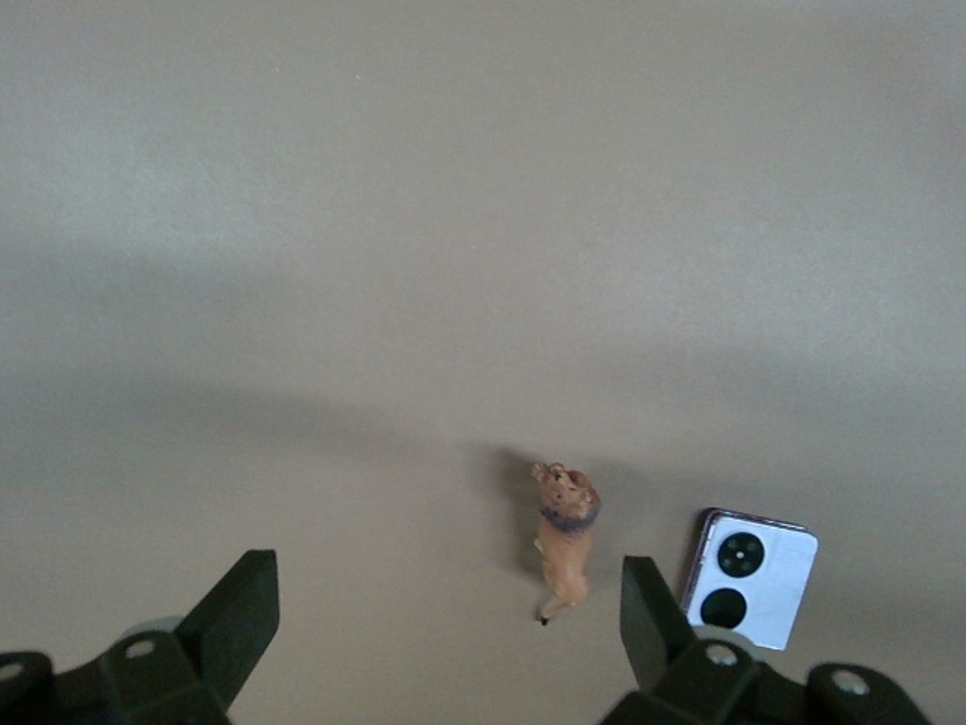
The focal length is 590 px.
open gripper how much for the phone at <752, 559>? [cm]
7.7 centimetres
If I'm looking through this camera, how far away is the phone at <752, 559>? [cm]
38.0 centimetres
